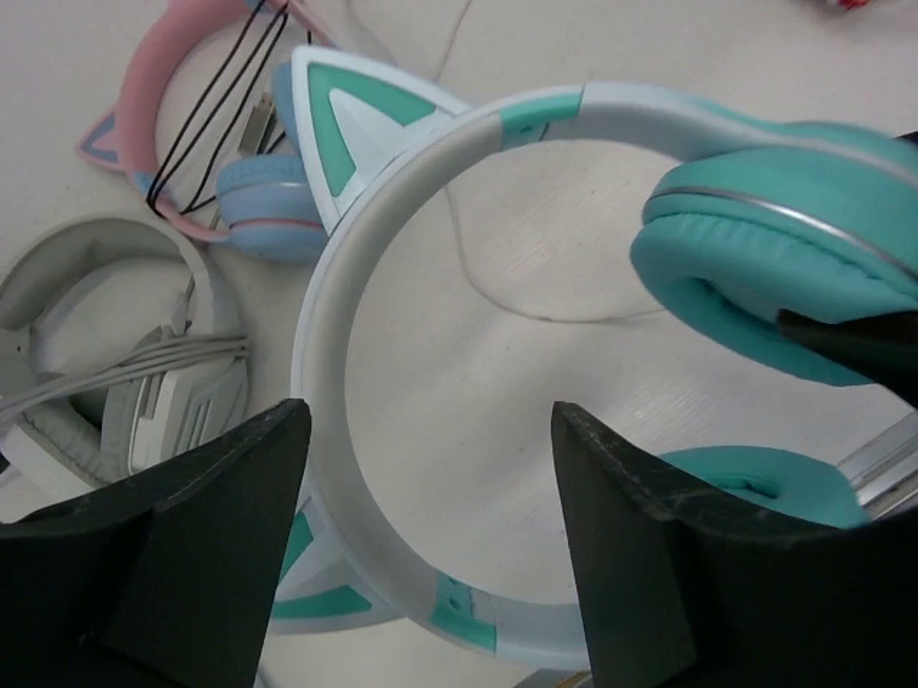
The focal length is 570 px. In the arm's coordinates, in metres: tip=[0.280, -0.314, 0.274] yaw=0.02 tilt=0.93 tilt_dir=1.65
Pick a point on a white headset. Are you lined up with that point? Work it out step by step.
White headset: at (177, 394)
Spot straight below the gripper: (469, 389)
Error right in the picture ≈ -0.168 m
Error up in the picture ≈ -0.003 m
Picture right, in the arm's axes = (cos(yaw), sin(yaw)) = (cos(0.02), sin(0.02)) = (1.000, 0.020)
Picture up, in the arm's axes = (-sin(yaw), cos(yaw)) = (-0.020, 1.000)
Move = error right × picture right + error up × picture up = -0.168 × (1.000, 0.020) + (-0.003) × (-0.020, 1.000) = (-0.168, -0.006) m
Goal = tip + move = (0.280, -0.314) + (-0.168, -0.006) = (0.112, -0.320) m
Length of the move = √((-0.168)² + (-0.006)²) = 0.168 m
Lined up (within 0.02 m)? 0.168 ≥ 0.02, so no
